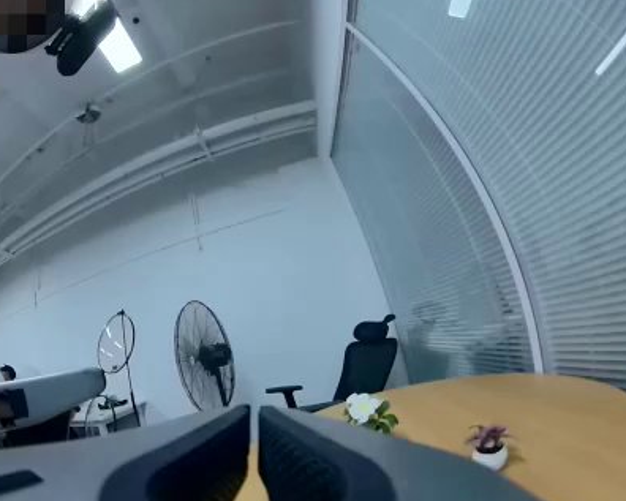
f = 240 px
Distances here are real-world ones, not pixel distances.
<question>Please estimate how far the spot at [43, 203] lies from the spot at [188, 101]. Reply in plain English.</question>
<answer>As the crow flies, the spot at [43, 203] to the spot at [188, 101] is 2.29 metres.</answer>
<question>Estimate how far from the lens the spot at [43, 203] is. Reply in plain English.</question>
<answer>Measured from the camera, the spot at [43, 203] is 1.82 metres away.</answer>
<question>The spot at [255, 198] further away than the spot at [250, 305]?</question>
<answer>Yes.</answer>
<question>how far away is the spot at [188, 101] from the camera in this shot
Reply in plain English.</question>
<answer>The spot at [188, 101] appears at a camera distance of 1.99 metres.</answer>
